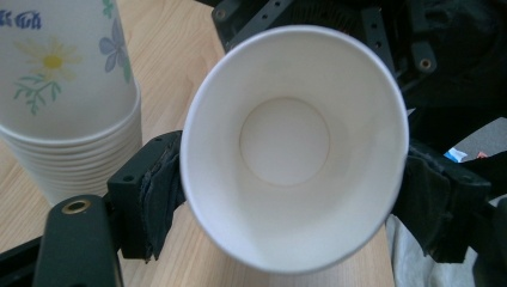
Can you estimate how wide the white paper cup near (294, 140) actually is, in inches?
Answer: Just about 2.8 inches.
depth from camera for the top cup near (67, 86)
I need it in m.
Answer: About 0.110 meters.
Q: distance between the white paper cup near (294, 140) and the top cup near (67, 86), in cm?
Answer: About 10.3 centimeters.
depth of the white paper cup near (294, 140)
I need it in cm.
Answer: The depth is 12.7 centimeters.
